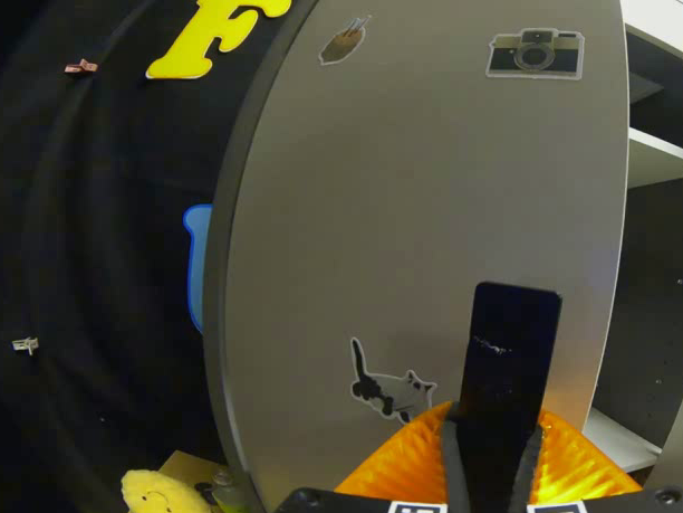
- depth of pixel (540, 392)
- About 4.3 in.
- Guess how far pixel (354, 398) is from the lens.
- About 7.2 in.
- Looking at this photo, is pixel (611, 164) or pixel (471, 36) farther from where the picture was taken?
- Pixel (471, 36).
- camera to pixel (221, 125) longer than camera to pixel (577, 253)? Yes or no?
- Yes.
